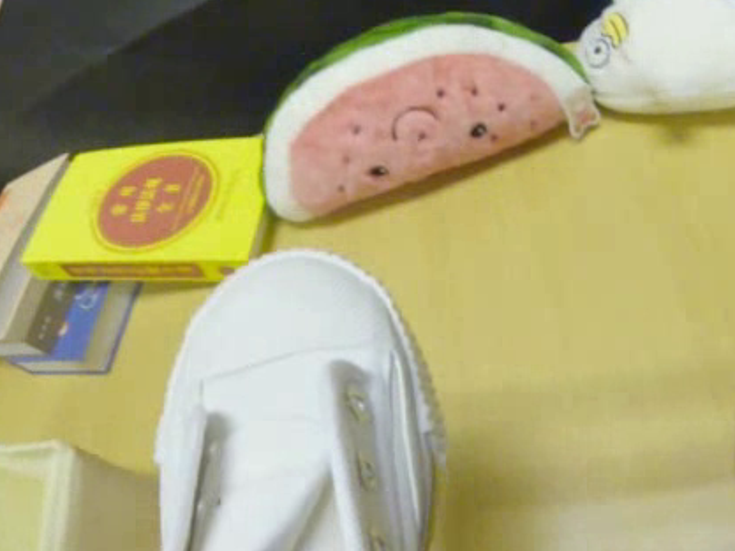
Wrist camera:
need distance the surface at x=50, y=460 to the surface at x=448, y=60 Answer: 42.6 cm
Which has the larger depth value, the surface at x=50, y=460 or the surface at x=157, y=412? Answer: the surface at x=157, y=412
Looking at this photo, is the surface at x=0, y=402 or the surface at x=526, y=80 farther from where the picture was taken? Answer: the surface at x=0, y=402
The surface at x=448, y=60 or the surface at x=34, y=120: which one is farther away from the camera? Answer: the surface at x=34, y=120
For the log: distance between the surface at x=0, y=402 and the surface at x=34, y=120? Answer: 46.1 cm
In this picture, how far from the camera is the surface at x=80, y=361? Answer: 52.1 cm
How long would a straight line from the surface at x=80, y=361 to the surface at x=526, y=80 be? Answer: 51.1 cm
